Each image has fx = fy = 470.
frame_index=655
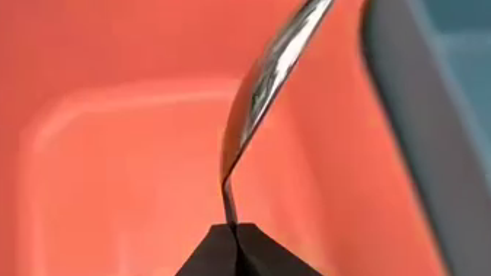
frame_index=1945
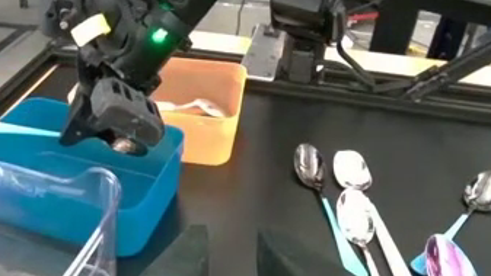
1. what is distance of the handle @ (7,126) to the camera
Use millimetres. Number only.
445
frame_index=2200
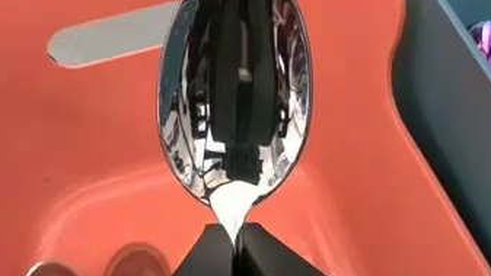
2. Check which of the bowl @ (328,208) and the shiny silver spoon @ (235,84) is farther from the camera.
bowl
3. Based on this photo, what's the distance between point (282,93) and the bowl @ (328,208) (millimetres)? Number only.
136
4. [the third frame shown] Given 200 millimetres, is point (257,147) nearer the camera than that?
yes
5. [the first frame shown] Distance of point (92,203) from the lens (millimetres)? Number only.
238
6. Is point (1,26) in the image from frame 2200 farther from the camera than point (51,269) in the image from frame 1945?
no
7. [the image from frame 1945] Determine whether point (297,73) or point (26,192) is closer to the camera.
point (26,192)
